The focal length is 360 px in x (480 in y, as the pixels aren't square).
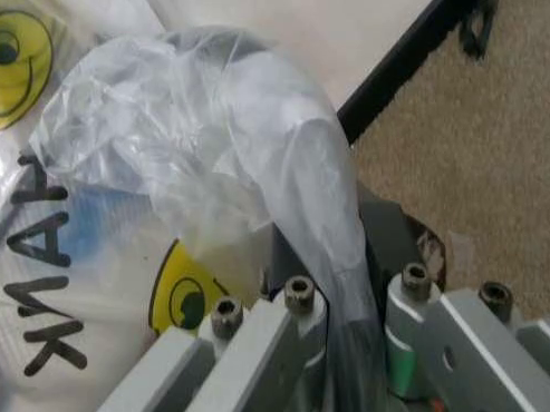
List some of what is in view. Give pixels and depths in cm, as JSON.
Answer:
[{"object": "bag", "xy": [225, 135], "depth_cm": 11.9}]

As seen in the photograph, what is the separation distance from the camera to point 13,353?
7.21 inches

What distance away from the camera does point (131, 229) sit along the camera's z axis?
0.191 meters

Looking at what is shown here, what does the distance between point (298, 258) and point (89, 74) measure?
0.379 feet

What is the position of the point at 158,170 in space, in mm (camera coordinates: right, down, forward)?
(-46, -11, 147)

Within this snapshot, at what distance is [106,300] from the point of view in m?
0.189

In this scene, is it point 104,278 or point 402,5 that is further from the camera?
point 402,5

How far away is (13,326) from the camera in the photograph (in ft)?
0.604

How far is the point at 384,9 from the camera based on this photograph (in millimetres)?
435

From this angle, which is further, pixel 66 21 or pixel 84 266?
pixel 66 21

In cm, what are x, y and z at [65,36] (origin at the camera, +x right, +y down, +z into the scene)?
(-18.3, -11.2, 31.9)

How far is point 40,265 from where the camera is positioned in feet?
0.614

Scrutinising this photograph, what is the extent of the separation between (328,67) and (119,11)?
0.928 ft

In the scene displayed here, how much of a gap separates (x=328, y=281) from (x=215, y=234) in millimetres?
70

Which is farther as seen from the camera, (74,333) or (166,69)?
(74,333)

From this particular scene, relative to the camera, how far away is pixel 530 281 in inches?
13.13

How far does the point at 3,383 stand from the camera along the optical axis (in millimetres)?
182

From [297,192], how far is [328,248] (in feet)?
0.045
